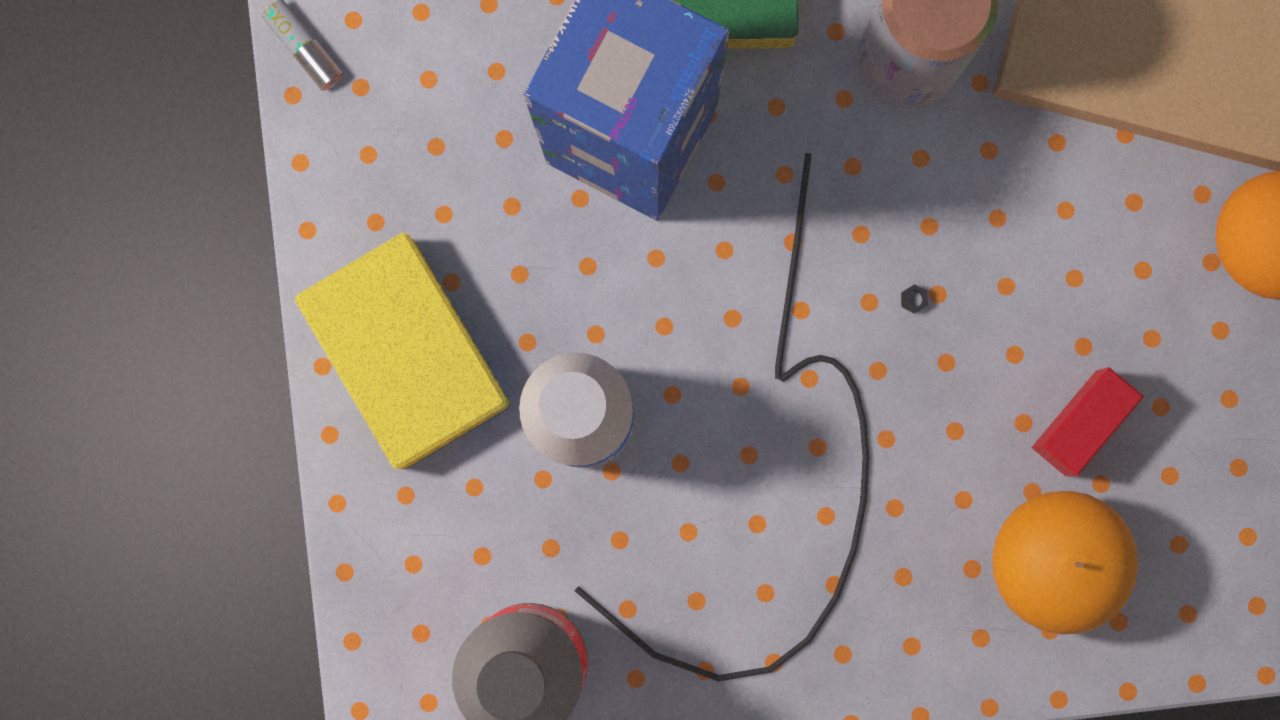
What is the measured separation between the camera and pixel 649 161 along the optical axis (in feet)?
3.120

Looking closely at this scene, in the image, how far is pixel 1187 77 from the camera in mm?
1126

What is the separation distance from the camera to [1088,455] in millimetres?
1103

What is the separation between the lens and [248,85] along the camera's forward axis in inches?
78.38

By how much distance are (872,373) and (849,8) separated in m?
0.189

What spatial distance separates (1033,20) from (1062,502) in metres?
0.244

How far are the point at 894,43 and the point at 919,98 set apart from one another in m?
0.094

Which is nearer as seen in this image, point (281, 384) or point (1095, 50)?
point (1095, 50)

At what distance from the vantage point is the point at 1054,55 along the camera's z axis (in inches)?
44.37

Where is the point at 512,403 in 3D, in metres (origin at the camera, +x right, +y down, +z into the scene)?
(-0.065, 0.022, 1.143)

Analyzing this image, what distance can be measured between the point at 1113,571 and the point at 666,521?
22.4cm

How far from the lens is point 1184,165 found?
1.147 meters

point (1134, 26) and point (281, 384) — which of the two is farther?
point (281, 384)

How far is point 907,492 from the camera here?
44.83 inches

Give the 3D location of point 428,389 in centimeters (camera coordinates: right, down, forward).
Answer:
(-10.5, 1.5, 111.1)

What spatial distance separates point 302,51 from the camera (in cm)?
114.0

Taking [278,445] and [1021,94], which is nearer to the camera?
[1021,94]
